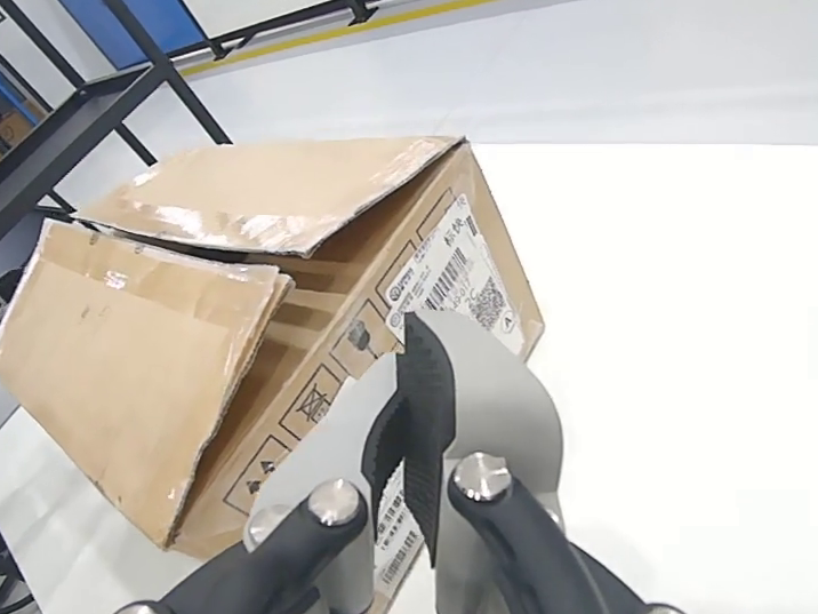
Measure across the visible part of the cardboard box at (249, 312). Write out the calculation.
Actual size: about 26.0 cm
Endpoints: (54, 439), (477, 165)
Apparent size = sqrt((477 - 54)^2 + (439 - 165)^2) = 504 px
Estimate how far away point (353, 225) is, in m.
0.289
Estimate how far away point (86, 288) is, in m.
0.318
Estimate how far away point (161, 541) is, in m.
0.207
